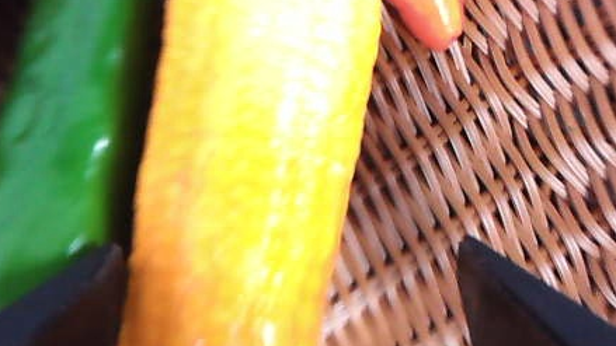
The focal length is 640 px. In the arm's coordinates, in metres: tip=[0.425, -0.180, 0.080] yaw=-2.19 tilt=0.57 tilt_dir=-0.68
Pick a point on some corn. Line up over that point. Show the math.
Corn: at (256, 146)
Spot straight below the gripper: (297, 257)
Offset right in the picture ~ -0.008 m
Offset up in the picture ~ 0.020 m
Picture right, in the arm's axes = (cos(yaw), sin(yaw)) = (cos(-2.19), sin(-2.19)) = (-0.580, -0.814)
Picture up, in the arm's axes = (-sin(yaw), cos(yaw)) = (0.814, -0.580)
Move = offset right * picture right + offset up * picture up = -0.008 * (-0.580, -0.814) + 0.020 * (0.814, -0.580) = (0.021, -0.005) m
Goal = tip + move = (0.425, -0.180) + (0.021, -0.005) = (0.446, -0.185) m
Distance to move = sqrt(0.021**2 + (-0.005)**2) = 0.022 m
Lined up to begin with (within 0.02 m)? 0.022 >= 0.02, so no
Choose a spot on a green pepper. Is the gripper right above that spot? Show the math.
Green pepper: at (72, 76)
Spot straight below the gripper: (297, 257)
Offset right in the picture ~ -0.046 m
Offset up in the picture ~ 0.036 m
Picture right, in the arm's axes = (cos(yaw), sin(yaw)) = (cos(-2.19), sin(-2.19)) = (-0.580, -0.814)
Picture up, in the arm's axes = (-sin(yaw), cos(yaw)) = (0.814, -0.580)
Move = offset right * picture right + offset up * picture up = -0.046 * (-0.580, -0.814) + 0.036 * (0.814, -0.580) = (0.056, 0.017) m
Goal = tip + move = (0.425, -0.180) + (0.056, 0.017) = (0.481, -0.163) m
Distance to move = sqrt(0.056**2 + 0.017**2) = 0.059 m
Lined up (within 0.02 m)? 0.059 >= 0.02, so no
